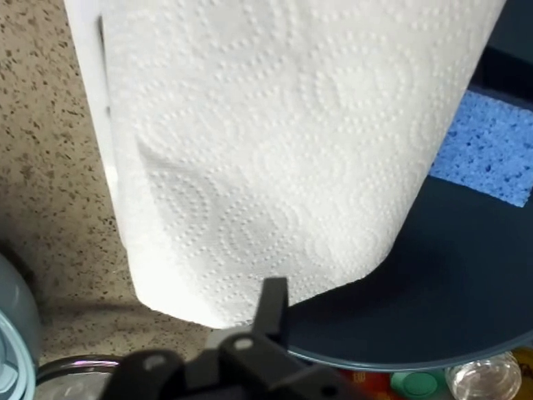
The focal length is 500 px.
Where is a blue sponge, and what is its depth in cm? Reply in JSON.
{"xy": [498, 142], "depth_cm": 31.4}
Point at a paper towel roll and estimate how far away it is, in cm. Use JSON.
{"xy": [285, 97], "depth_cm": 19.8}
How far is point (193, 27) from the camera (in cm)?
17.5
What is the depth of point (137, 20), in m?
0.178
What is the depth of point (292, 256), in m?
0.258
